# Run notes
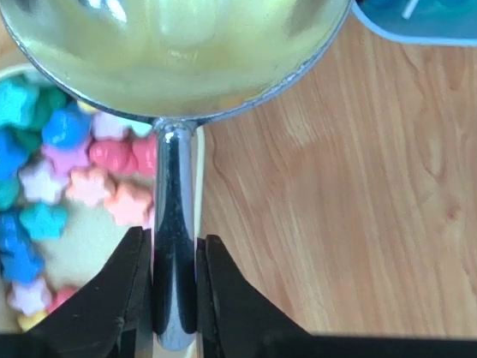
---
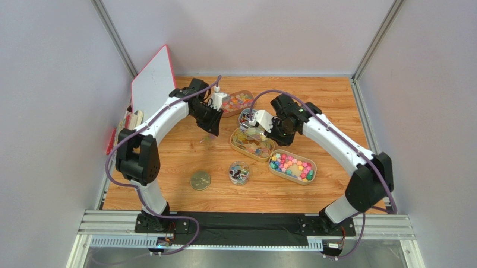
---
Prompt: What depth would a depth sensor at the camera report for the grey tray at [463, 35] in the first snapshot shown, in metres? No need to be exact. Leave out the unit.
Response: 0.24

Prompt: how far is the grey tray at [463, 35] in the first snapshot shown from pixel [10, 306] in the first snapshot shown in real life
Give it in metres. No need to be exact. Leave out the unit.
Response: 0.26

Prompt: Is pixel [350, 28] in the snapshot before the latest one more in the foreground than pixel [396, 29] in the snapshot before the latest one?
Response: no

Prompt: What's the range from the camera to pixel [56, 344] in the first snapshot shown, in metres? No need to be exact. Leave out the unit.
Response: 0.07

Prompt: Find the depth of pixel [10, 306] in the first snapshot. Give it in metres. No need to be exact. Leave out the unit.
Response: 0.30

